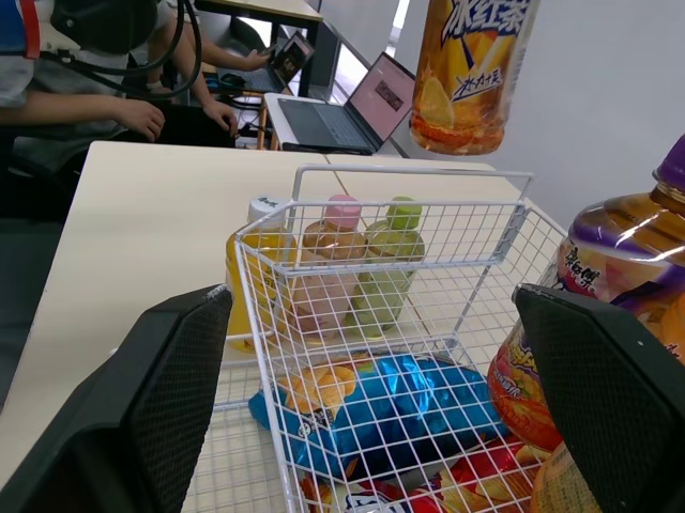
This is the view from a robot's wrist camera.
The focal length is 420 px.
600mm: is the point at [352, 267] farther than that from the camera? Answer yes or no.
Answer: No.
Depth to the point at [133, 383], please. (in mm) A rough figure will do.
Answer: 61mm.
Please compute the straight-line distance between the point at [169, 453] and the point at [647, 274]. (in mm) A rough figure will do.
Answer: 173mm.
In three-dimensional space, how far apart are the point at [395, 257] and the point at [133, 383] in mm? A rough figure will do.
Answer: 344mm.
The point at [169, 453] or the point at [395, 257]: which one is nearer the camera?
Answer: The point at [169, 453].
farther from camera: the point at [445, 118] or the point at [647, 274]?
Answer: The point at [445, 118].
